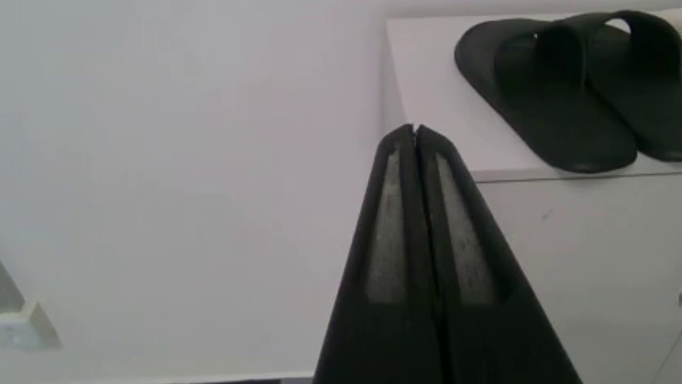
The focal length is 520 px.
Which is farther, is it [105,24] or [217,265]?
[217,265]

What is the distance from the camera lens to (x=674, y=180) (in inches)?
11.63

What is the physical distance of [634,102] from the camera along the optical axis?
313mm

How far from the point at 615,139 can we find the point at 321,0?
0.949 ft

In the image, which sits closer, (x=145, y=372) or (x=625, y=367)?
(x=625, y=367)

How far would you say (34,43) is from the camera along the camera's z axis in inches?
18.96

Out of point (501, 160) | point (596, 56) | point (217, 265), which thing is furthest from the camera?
point (217, 265)

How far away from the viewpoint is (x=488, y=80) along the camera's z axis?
1.090 feet

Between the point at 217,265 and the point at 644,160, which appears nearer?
the point at 644,160

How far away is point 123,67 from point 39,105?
98 mm

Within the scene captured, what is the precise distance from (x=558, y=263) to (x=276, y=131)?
31.9 centimetres

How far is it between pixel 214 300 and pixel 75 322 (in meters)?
0.191

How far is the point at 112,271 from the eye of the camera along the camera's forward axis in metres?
0.664

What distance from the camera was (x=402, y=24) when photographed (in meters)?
0.452

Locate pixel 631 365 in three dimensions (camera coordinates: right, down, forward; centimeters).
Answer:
(24.3, 14.5, 42.7)

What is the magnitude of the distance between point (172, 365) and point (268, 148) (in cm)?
41.7

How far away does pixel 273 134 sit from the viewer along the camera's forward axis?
55.0cm

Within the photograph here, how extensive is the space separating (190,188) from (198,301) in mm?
191

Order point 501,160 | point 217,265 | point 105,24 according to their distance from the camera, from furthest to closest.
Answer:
point 217,265, point 105,24, point 501,160

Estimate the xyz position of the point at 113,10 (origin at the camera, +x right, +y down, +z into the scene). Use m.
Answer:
(-0.202, -0.162, 0.465)

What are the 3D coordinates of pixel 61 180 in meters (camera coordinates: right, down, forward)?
(-0.301, -0.013, 0.576)

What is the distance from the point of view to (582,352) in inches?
16.05

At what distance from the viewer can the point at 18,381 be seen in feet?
2.629
